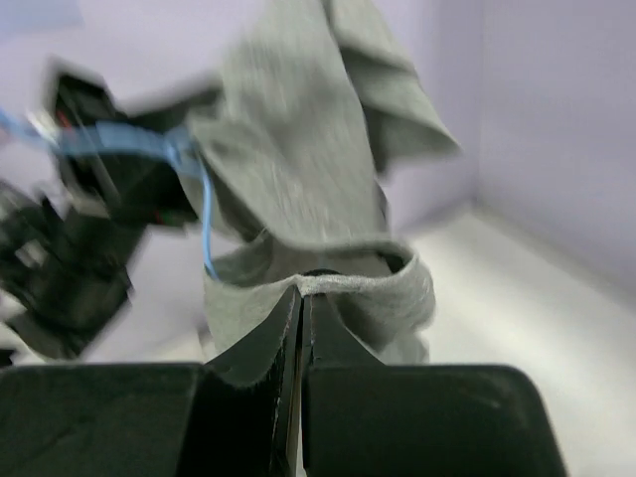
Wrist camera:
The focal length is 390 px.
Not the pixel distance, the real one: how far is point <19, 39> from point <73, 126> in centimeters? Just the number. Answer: 34.0
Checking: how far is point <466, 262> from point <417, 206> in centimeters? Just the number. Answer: 19.8
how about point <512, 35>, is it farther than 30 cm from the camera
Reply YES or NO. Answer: YES
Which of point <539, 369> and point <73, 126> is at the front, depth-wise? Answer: point <73, 126>
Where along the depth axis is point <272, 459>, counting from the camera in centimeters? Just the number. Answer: 6.5
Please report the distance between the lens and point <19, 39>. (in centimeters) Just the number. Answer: 45.3
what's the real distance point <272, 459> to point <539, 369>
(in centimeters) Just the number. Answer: 63.2
